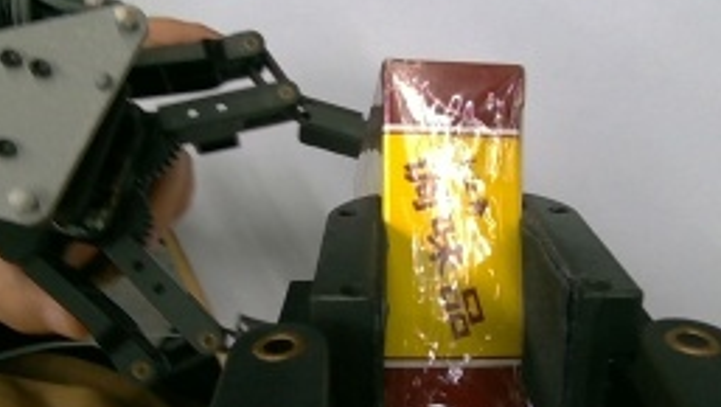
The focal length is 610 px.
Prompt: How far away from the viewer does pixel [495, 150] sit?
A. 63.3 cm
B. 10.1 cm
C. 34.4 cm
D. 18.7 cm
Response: B

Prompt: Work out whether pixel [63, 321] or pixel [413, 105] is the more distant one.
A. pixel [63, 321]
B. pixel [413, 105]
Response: A

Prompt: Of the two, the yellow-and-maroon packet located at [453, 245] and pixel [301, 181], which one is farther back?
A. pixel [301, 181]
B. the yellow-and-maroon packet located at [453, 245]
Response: A

